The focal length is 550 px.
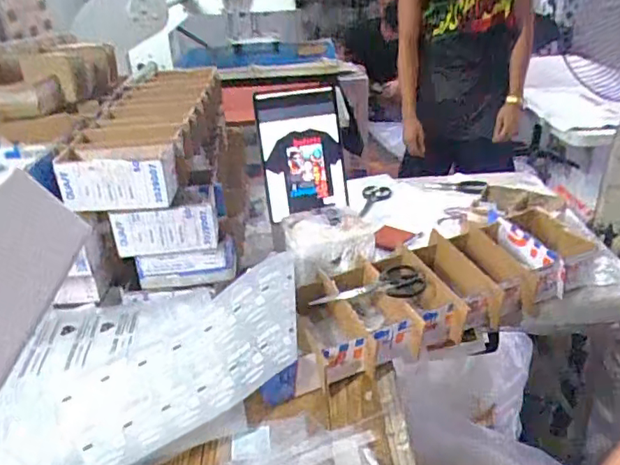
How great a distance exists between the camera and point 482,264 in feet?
3.358

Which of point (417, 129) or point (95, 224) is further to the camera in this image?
point (417, 129)

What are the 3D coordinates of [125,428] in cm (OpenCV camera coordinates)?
(-23.5, 24.9, 69.5)

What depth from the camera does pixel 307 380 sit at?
842mm

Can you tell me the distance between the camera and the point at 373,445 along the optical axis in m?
0.754

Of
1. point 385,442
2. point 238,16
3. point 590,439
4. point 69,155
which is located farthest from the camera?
point 238,16

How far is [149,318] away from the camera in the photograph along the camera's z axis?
851mm

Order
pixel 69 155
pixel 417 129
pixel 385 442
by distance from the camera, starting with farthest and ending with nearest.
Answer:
pixel 417 129 → pixel 69 155 → pixel 385 442

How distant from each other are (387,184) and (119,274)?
2.651 ft

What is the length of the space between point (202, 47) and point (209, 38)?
0.057m

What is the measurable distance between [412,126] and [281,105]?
1.025 m

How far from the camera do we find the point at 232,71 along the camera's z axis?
206.5 cm

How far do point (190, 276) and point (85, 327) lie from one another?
18.4 centimetres

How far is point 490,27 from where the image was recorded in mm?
1740

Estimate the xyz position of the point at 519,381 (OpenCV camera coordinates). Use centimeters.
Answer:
(52.6, 37.4, 137.1)

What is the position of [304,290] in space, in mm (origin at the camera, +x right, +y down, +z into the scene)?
(-10, 97, 925)

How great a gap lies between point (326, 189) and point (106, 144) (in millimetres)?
450

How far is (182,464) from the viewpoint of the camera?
740mm

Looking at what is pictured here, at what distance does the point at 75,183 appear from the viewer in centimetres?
79.0

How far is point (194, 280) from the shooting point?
93.8 cm

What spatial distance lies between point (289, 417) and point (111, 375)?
0.262m

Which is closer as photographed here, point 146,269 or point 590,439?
point 146,269

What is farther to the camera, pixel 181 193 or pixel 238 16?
pixel 238 16
